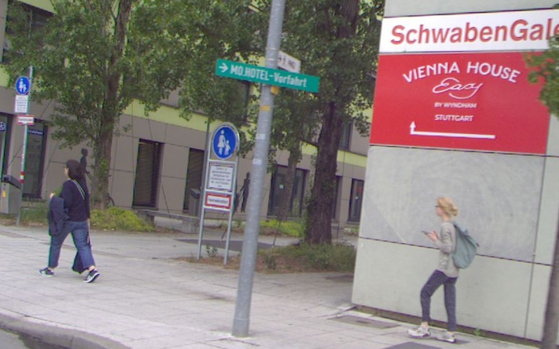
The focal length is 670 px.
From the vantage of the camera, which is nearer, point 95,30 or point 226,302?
point 226,302

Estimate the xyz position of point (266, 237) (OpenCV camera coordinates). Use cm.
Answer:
(-41, 220, 2412)

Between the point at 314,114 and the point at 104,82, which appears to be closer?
the point at 314,114

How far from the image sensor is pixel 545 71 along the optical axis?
4.88m

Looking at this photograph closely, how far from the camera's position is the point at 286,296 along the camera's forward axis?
9923mm

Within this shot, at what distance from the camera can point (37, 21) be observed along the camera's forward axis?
22795mm

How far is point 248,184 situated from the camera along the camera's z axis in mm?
30701

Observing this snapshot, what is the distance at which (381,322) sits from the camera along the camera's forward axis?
869cm

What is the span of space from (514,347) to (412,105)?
3285mm

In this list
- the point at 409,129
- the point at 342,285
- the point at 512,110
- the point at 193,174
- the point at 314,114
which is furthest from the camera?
the point at 193,174

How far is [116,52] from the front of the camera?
19.4 metres

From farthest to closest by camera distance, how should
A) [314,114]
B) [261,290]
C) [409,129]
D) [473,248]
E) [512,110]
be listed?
[314,114]
[261,290]
[409,129]
[512,110]
[473,248]

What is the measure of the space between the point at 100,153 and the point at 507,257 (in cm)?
1397

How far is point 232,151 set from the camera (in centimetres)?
1252

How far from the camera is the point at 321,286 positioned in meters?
11.3

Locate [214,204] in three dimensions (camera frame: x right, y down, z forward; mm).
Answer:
(-1190, 549, 12670)

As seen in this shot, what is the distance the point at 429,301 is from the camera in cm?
722

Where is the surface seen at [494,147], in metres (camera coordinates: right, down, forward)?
(2.67, -0.32, 8.01)

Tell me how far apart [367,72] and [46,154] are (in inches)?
566

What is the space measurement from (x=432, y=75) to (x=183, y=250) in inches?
389

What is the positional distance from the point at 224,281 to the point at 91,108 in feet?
32.4

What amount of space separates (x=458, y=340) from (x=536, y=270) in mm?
1228
